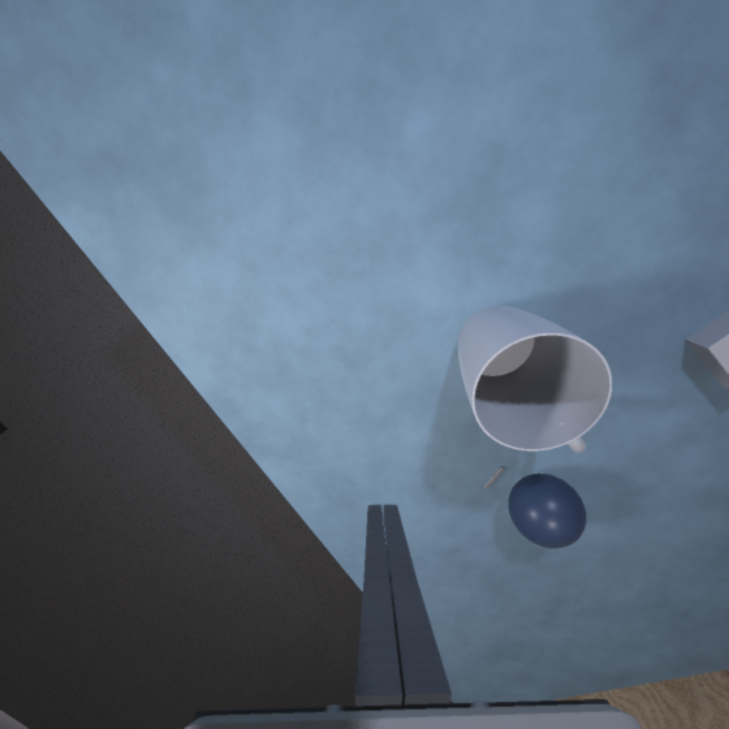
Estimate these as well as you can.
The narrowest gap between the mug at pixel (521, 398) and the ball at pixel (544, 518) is 6.7 cm.
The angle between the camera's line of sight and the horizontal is 67°.
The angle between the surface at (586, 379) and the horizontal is 89°.
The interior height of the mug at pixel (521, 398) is 10.2 cm.
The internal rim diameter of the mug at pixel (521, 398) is 7.8 cm.
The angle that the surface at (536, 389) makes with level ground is 85°.
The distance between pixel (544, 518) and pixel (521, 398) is 11.6 cm.
